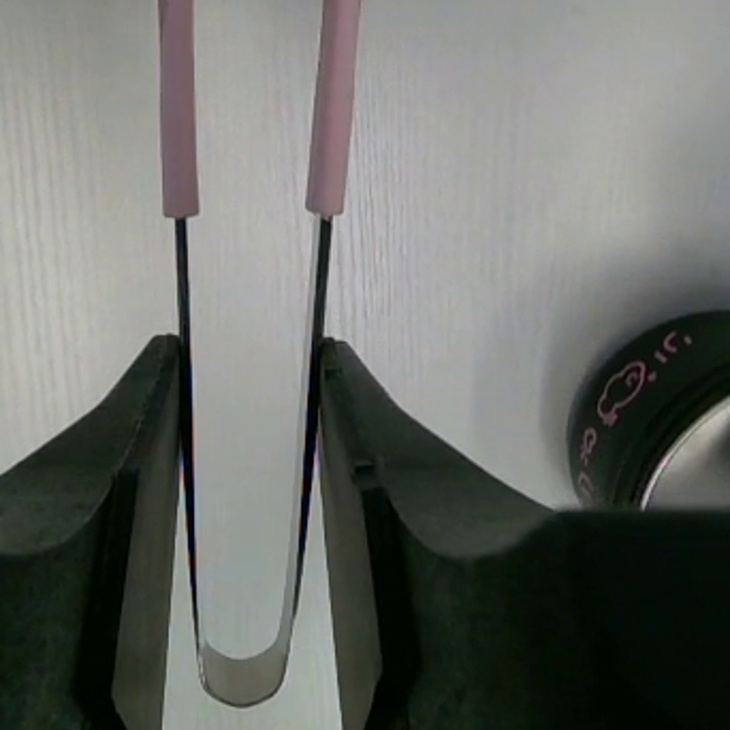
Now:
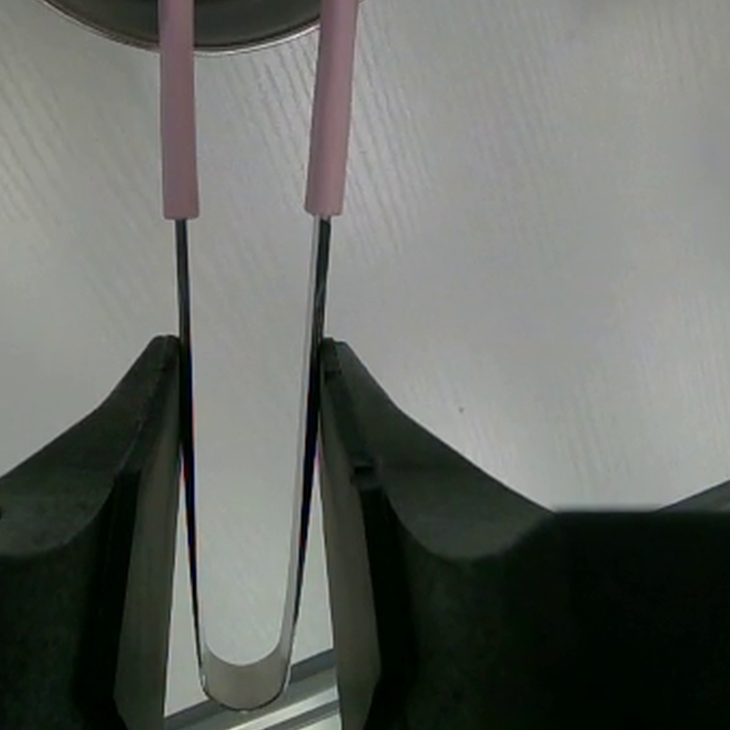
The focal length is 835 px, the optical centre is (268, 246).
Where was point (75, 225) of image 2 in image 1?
[450, 298]
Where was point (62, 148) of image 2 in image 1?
[472, 236]
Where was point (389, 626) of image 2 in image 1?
on the gripper
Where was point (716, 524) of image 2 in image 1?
on the gripper
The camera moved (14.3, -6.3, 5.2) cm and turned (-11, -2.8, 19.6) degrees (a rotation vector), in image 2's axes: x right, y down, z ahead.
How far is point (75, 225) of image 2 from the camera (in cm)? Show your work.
Same point in image 1: (450, 298)
Lens distortion: small
Without the rotation = (450, 298) rotated by (11, 2.8, -19.6) degrees = (475, 67)
Shift in x = 475 - 75 = 400 px
Pixels from centre = 475 - 268 = 207 px
Depth = (focal length × move right - pixels from centre × move ahead) / shift = (835 × 14.3 - 207 × 5.2) / 400 = (11940.5 - 1076.4) / 400 = 10864.1 / 400 = 27.2 cm
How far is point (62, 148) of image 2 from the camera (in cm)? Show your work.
Same point in image 1: (472, 236)
Lens distortion: small
Without the rotation = (472, 236) rotated by (11, 2.8, -19.6) degrees = (478, -4)
Shift in x = 478 - 62 = 416 px
Pixels from centre = 478 - 268 = 210 px
Depth = (focal length × move right - pixels from centre × move ahead) / shift = (835 × 14.3 - 210 × 5.2) / 416 = (11940.5 - 1092) / 416 = 10848.5 / 416 = 26.1 cm
